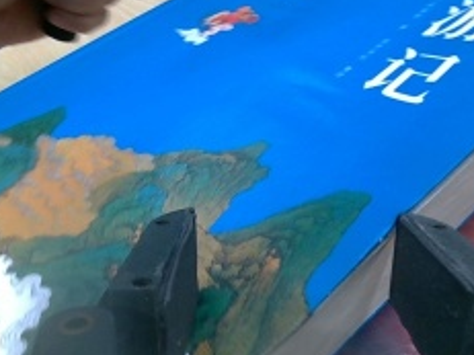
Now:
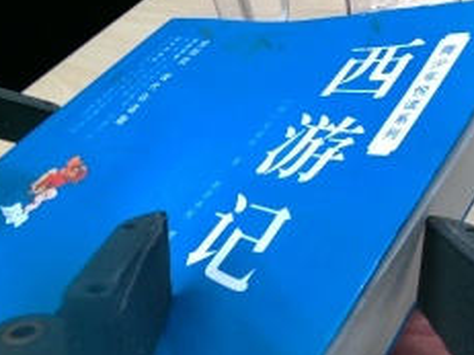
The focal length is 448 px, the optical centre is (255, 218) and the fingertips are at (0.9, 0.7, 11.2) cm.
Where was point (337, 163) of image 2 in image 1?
out of view
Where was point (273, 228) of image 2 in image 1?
[443, 68]
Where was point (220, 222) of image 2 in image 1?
[392, 64]
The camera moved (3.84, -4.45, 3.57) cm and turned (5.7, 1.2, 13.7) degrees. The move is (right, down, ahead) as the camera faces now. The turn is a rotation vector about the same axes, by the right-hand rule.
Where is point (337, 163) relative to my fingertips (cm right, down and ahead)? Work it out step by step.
Match in image 1: out of view, so can't triangulate
Estimated depth ≈ 11.2 cm
Right of the camera = (x − centre x) × depth / focal length = (337 − 255) × 11.2 / 448 = 2.0 cm
Down from the camera = (y − centre y) × depth / focal length = (163 − 218) × 11.2 / 448 = -1.4 cm
Offset = (right, down, depth) − fingertips = (2.0, -1.4, 11.2) − (0.9, 0.7, 11.2) = (1.1, -2.1, 0.0) cm
Between the fingers? no
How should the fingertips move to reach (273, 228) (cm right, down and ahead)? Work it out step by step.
Match in image 1: (443, 68)
Lens distortion: small
Corrected for the turn = (443, 68) rotated by (-5.7, -1.2, -13.7) degrees = (392, 80)
Parallax in y = 80 − 228 = -148 px
Pixels from centre = 80 − 218 = -138 px
Depth = (focal length × move down − pixels from centre × move ahead) / parallax = (448 × (-4.45) − (-138) × 3.57) / (-148) = (-1993.6 − (-492.66)) / (-148) = -1500.94 / (-148) = 10.1 cm
Right of the camera = (x − centre x) × depth / focal length = (273 − 255) × 10.1 / 448 = 0.4 cm
Down from the camera = (y − centre y) × depth / focal length = (228 − 218) × 10.1 / 448 = 0.2 cm
Offset = (right, down, depth) − fingertips = (0.4, 0.2, 10.1) − (0.9, 0.7, 11.2) = (-0.5, -0.5, -1.1) cm
Between the fingers? yes
